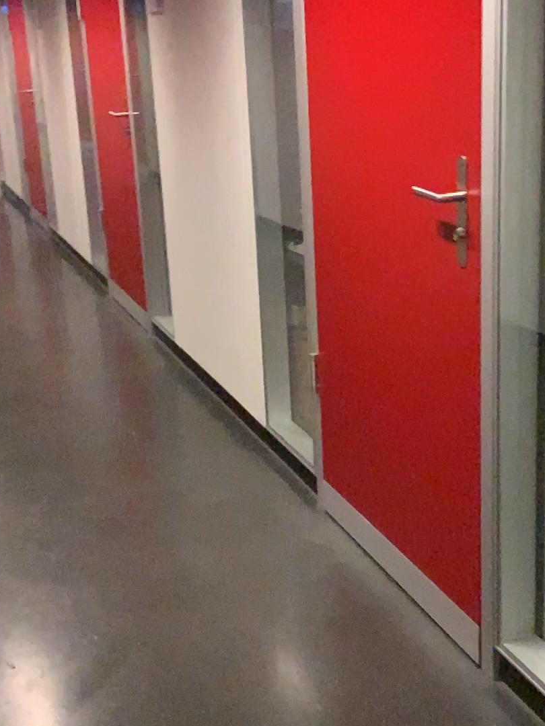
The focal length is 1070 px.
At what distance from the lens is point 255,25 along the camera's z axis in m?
3.29

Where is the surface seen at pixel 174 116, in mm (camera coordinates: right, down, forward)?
(-388, -981, 4263)

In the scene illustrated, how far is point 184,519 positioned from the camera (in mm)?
3246

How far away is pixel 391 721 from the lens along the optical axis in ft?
7.35

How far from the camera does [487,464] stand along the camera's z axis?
226 centimetres

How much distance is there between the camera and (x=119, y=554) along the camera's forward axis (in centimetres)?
304

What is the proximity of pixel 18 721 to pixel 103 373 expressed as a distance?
2.44 metres

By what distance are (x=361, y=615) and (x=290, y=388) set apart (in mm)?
1070

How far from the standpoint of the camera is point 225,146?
367 cm

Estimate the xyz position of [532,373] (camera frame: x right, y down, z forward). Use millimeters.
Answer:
(529, 22, 2153)

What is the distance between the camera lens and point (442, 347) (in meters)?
2.35

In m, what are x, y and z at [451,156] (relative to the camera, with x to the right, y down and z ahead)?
(0.37, -0.43, 2.18)

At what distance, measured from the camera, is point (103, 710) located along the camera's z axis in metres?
2.34

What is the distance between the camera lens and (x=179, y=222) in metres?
4.42

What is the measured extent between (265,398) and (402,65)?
1.66m
